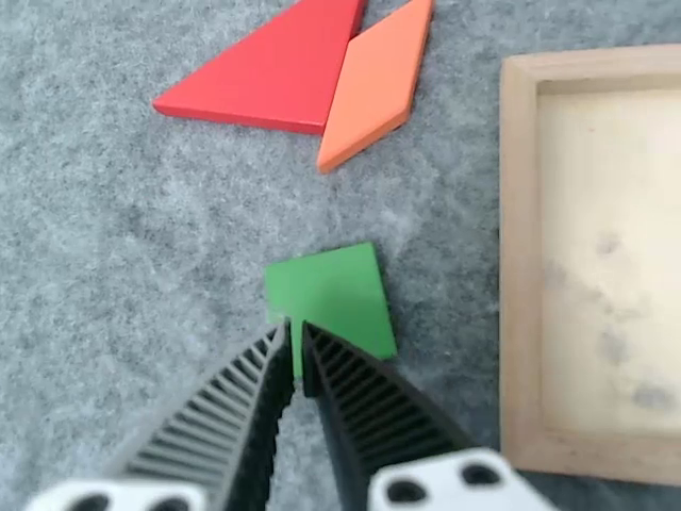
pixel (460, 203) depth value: 15 centimetres
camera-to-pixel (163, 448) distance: 8 centimetres
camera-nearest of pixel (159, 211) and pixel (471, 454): pixel (471, 454)
